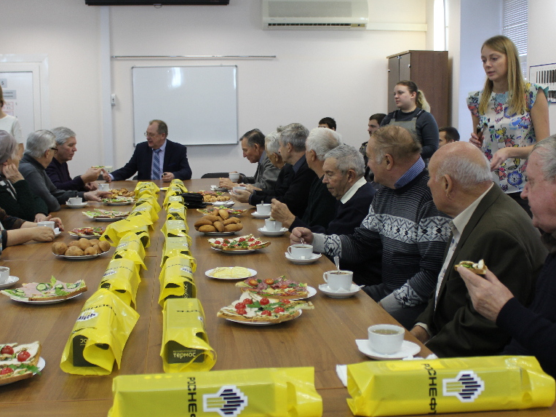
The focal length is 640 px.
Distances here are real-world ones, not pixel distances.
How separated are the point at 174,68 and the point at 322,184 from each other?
5.65 m

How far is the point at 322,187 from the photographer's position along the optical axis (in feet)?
13.1

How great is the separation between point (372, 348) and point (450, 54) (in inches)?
300

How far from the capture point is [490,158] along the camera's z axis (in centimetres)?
377

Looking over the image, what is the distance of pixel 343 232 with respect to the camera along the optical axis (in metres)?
3.36

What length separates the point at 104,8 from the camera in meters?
8.75

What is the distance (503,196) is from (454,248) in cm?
24

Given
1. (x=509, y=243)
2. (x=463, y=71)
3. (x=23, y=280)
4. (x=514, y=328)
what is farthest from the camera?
(x=463, y=71)

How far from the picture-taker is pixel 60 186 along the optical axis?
5533 mm

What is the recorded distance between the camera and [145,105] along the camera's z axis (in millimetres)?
9046

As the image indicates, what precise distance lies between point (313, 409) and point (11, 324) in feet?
3.62

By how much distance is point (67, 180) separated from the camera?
607 centimetres

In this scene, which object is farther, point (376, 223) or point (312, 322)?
point (376, 223)

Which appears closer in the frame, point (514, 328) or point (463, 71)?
point (514, 328)

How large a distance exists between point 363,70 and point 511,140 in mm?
6048

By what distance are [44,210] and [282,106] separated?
558 centimetres

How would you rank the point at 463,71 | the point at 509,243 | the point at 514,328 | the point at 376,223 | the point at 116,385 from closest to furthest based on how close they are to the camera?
the point at 116,385, the point at 514,328, the point at 509,243, the point at 376,223, the point at 463,71

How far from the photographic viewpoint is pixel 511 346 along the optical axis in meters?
1.95

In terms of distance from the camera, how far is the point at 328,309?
6.75ft

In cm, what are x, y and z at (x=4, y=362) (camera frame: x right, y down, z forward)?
(-66, 37, 153)

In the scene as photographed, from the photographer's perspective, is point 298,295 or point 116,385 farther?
point 298,295

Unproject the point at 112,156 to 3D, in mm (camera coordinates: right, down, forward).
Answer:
(-2357, -735, 9069)

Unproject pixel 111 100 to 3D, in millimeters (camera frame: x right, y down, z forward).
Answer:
(-2323, -1514, 8913)
